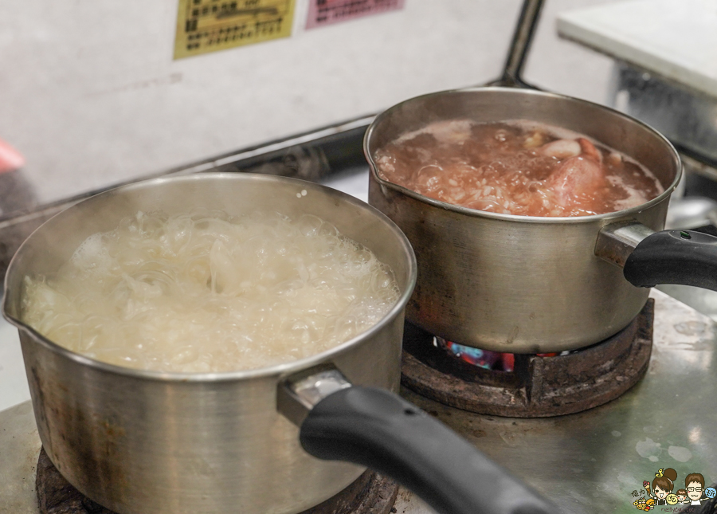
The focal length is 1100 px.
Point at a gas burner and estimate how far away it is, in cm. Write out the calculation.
Location: (530, 373)
Edge pixels: (401, 382), (647, 366)
Size in pixels = sqrt((647 - 401)^2 + (382 - 366)^2) = 247 px
Physical size ≈ 15.2 cm
Distance = focal length * physical size / size in pixels = 1100 * 15.2 / 247 = 67.7 cm
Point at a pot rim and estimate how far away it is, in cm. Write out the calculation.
Location: (523, 217)
Edge pixels: (363, 148), (681, 177)
Size in pixels = sqrt((681 - 363)^2 + (177 - 148)^2) = 319 px
Physical size ≈ 17.6 cm
Distance = focal length * physical size / size in pixels = 1100 * 17.6 / 319 = 60.7 cm
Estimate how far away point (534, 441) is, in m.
0.653
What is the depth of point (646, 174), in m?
0.732
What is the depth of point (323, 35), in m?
0.831
